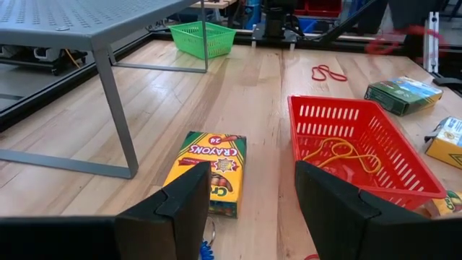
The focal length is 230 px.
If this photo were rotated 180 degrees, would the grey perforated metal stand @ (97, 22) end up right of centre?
yes
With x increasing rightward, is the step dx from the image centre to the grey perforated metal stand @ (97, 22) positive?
no
